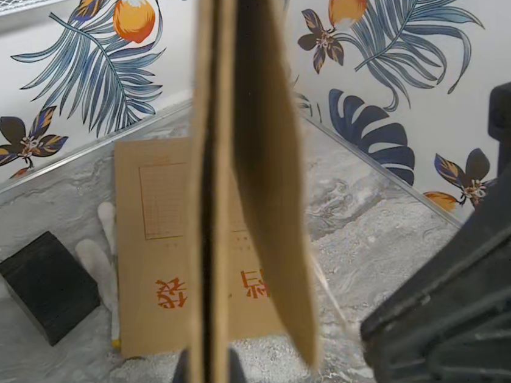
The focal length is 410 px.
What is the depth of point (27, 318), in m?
0.48
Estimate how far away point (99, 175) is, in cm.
64.1
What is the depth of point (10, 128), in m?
0.58
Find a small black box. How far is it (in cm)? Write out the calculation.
Position in the image: (53, 287)
Opposite edges: (25, 246), (78, 322)
Span in pixels = sqrt((78 - 25)^2 + (322 - 246)^2) = 93 px
True span ≈ 10.5 cm
Distance from the camera = focal length * true span / span in pixels = 410 * 10.5 / 93 = 46.3 cm
